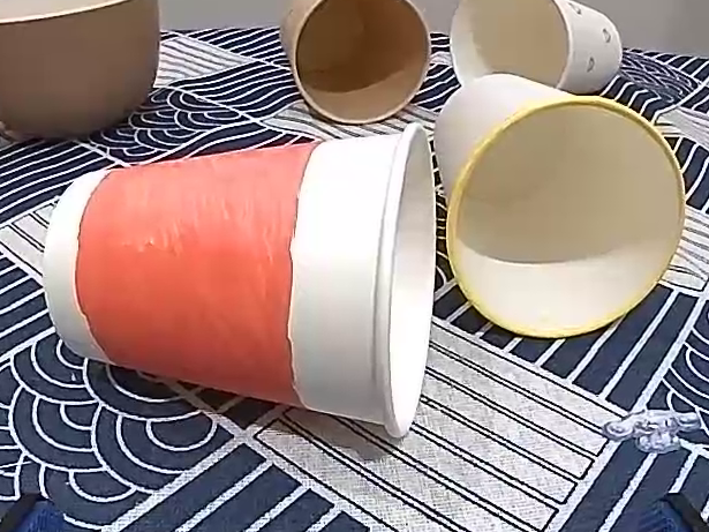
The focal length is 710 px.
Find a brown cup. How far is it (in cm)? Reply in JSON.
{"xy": [355, 51], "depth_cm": 36.4}
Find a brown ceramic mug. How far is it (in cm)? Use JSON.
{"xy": [57, 51], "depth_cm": 28.6}
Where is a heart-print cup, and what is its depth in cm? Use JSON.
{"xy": [534, 35], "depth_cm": 34.2}
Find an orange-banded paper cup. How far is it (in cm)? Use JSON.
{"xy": [235, 281], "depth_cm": 15.1}
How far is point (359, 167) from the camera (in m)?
0.15
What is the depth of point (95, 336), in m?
0.17
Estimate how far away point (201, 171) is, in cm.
16.6
